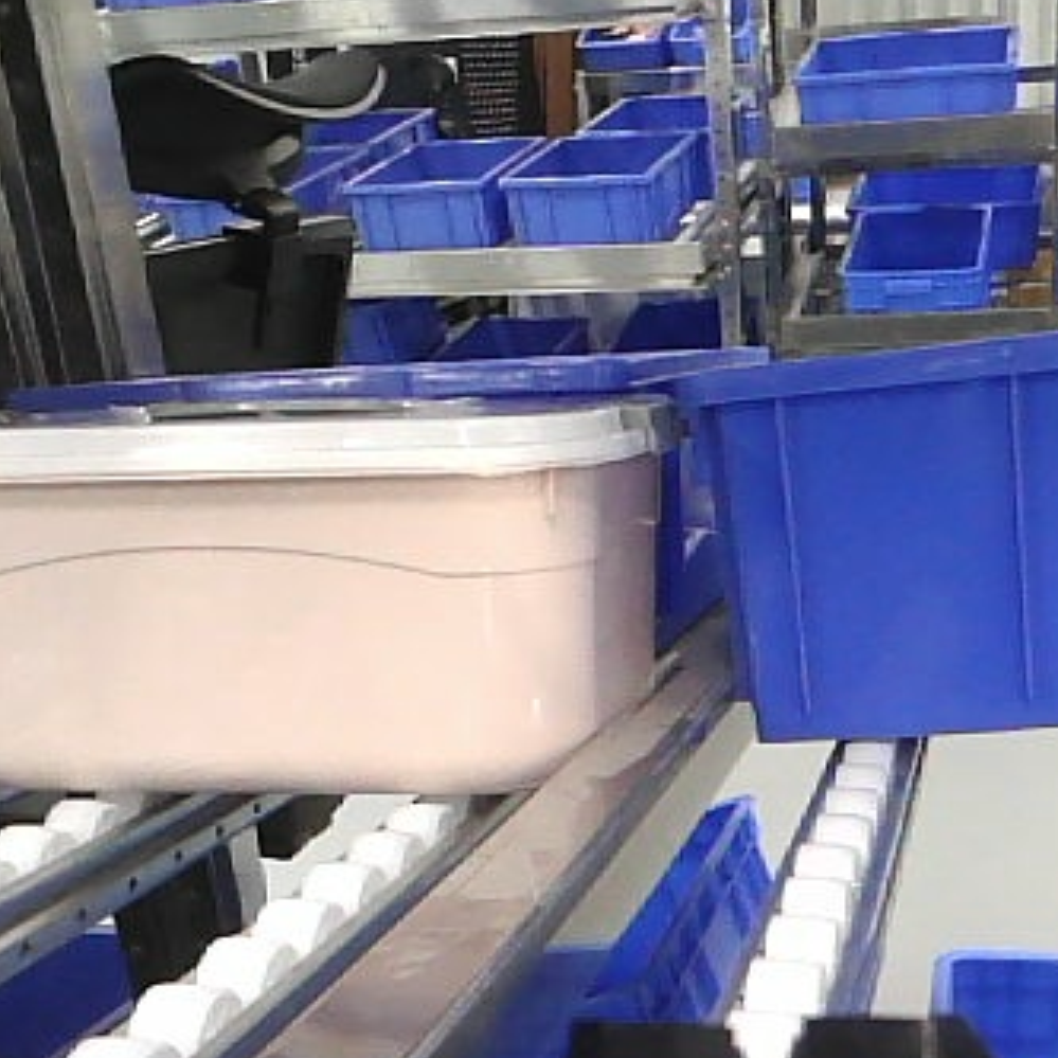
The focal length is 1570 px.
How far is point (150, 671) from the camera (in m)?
0.63
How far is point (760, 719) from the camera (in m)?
0.69
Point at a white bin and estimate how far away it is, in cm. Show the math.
Pixel: (278, 595)
Endpoints: (254, 411), (254, 789)
Apparent size = 789 - 411 = 378 px
True size ≈ 15.5 cm
Distance from the camera = focal length * true size / apparent size = 1570 * 15.5 / 378 = 64.4 cm
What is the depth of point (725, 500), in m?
0.67
